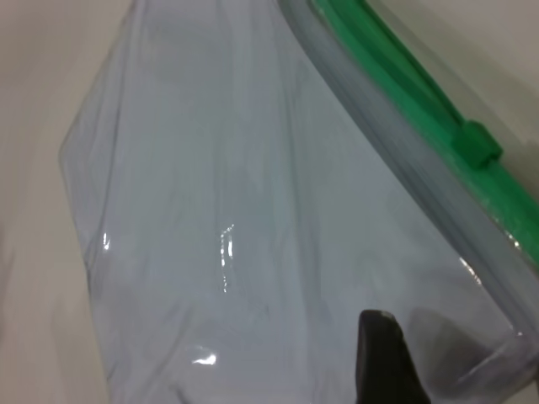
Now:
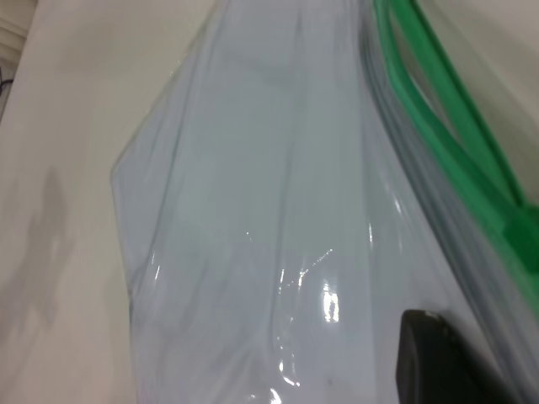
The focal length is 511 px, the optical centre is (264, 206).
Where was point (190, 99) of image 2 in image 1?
[126, 73]
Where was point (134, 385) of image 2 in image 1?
[97, 346]
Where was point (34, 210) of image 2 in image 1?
out of view
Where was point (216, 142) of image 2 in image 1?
[153, 111]
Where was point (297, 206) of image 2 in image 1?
[226, 160]
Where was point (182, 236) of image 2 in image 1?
[129, 202]
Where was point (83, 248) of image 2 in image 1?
[40, 229]
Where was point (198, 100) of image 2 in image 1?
[133, 73]
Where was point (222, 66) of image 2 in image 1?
[152, 39]
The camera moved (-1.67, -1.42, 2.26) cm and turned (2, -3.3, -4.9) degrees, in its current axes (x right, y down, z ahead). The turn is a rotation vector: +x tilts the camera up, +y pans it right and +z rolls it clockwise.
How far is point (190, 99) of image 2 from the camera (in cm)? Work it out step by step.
In image 1: (126, 73)
Lens distortion: small
With the camera's turn undone = (126, 73) rotated by (-2, 3.3, 4.9) degrees = (169, 84)
Parallax in x = 169 − 190 = -21 px
Pixels from centre = 169 − 264 = -95 px
Depth = (focal length × move right − pixels from centre × move ahead) ÷ parallax = (511 × (-1.67) − (-95) × 2.26) ÷ (-21) = (-853.37 − (-214.7)) ÷ (-21) = -638.67 ÷ (-21) = 30.4 cm
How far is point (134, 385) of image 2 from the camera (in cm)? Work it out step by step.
In image 1: (97, 346)
Lens distortion: small
With the camera's turn undone = (97, 346) rotated by (-2, 3.3, 4.9) degrees = (116, 349)
Parallax in y = 349 − 385 = -36 px
Pixels from centre = 349 − 206 = 143 px
Depth = (focal length × move down − pixels from centre × move ahead) ÷ parallax = (511 × (-1.42) − 143 × 2.26) ÷ (-36) = (-725.62 − 323.18) ÷ (-36) = -1048.8 ÷ (-36) = 29.1 cm
